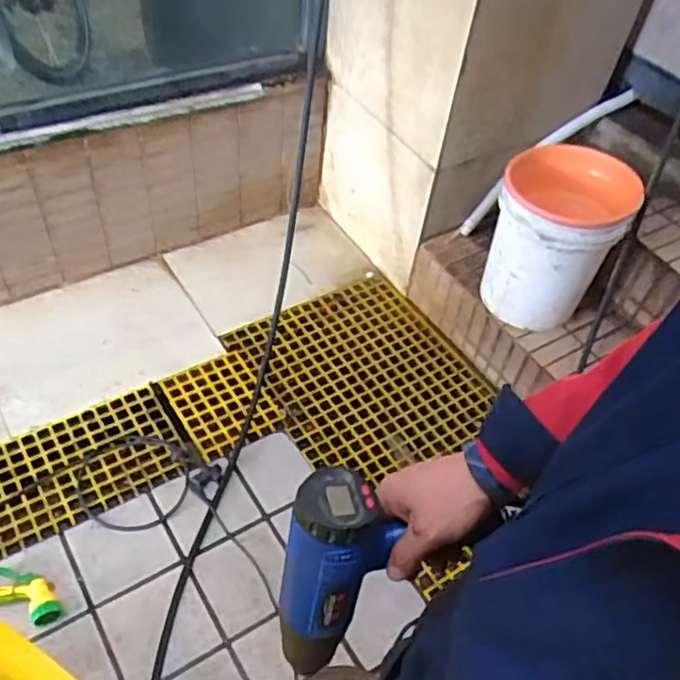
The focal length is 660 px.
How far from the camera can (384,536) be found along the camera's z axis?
57.4 centimetres

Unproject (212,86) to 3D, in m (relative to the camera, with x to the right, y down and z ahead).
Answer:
(-0.351, -0.697, 1.836)

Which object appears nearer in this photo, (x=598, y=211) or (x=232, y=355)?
(x=598, y=211)

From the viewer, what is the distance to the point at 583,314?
173.1 cm

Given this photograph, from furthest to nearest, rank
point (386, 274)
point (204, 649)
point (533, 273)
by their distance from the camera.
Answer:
point (386, 274)
point (533, 273)
point (204, 649)

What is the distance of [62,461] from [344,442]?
2.353 ft

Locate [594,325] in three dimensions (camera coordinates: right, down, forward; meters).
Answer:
(0.664, -0.037, 1.721)

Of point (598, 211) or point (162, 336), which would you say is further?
point (162, 336)

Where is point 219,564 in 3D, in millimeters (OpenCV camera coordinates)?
(-273, 511, 1483)

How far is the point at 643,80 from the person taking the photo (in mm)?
1866

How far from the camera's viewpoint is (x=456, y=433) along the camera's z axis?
5.854 feet

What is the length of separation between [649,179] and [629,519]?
1514mm

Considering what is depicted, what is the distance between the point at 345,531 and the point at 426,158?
135.6 cm

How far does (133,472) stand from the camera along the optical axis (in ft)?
5.384

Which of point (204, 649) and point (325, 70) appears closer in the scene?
point (204, 649)

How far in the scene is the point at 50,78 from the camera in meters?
2.011

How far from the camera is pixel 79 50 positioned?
214.5 centimetres

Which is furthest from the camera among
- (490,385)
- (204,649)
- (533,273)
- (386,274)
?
(386,274)

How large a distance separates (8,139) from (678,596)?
1892 mm

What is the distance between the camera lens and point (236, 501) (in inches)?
62.45

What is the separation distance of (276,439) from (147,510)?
367 millimetres

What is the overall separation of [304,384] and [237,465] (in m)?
0.315

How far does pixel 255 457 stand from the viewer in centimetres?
170.2
